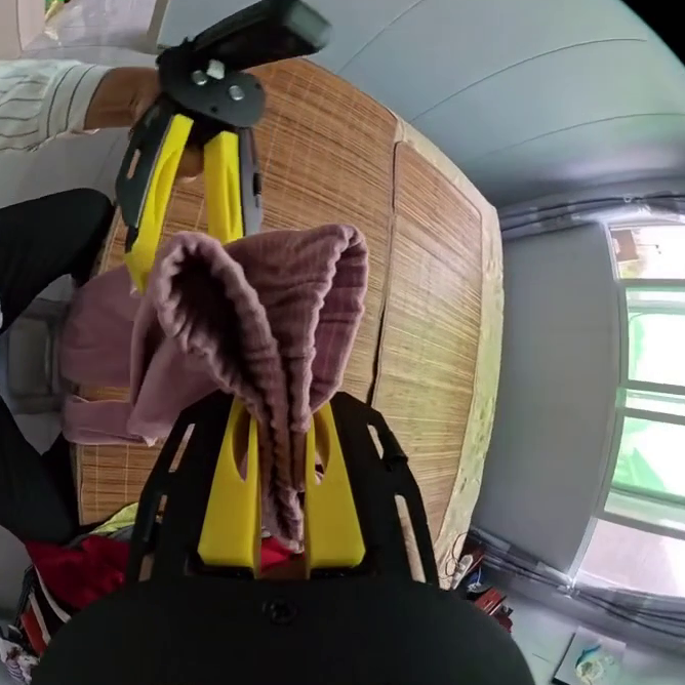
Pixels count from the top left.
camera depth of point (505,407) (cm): 232
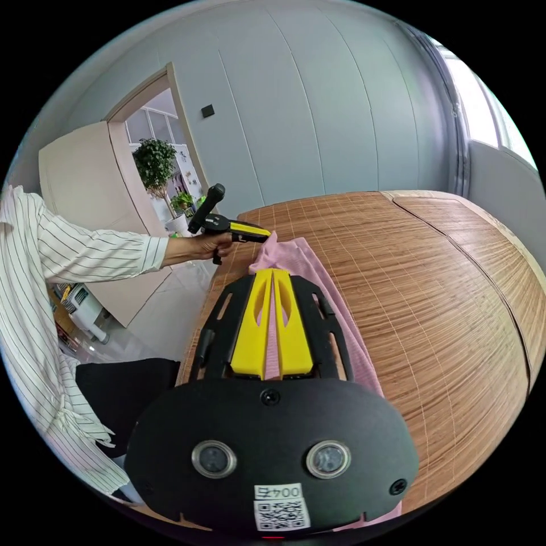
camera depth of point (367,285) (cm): 38
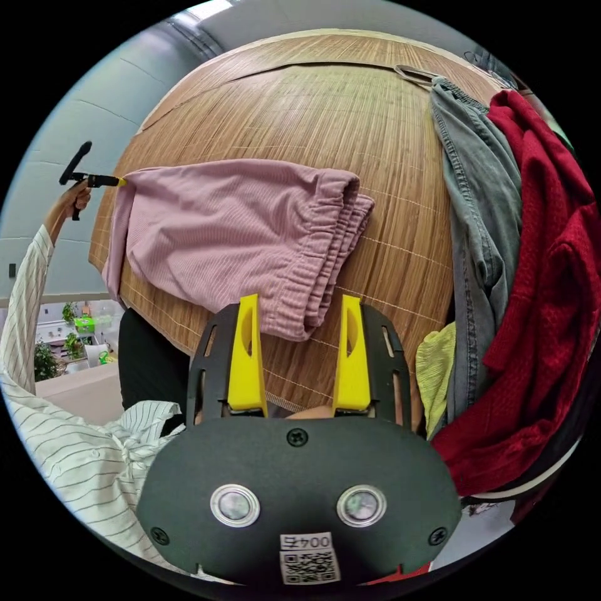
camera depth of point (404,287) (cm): 27
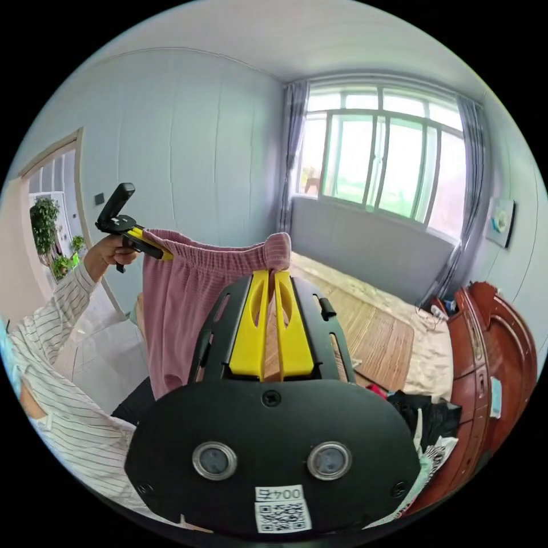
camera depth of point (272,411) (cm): 4
